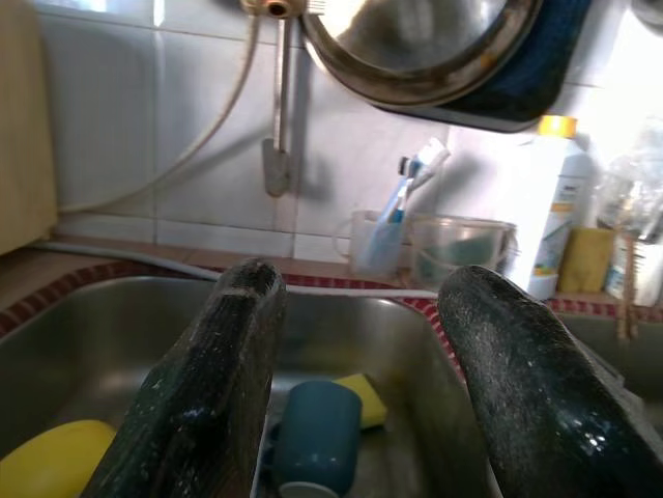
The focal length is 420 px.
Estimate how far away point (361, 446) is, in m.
0.452
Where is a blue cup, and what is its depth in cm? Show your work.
Location: (318, 439)
Endpoints: (277, 435), (359, 445)
Size in pixels = sqrt((359 - 277)^2 + (445 - 435)^2) = 83 px
True size: about 7.9 cm
Depth = focal length * true size / size in pixels = 420 * 7.9 / 83 = 40.0 cm
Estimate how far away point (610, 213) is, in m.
0.540
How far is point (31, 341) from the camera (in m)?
0.370
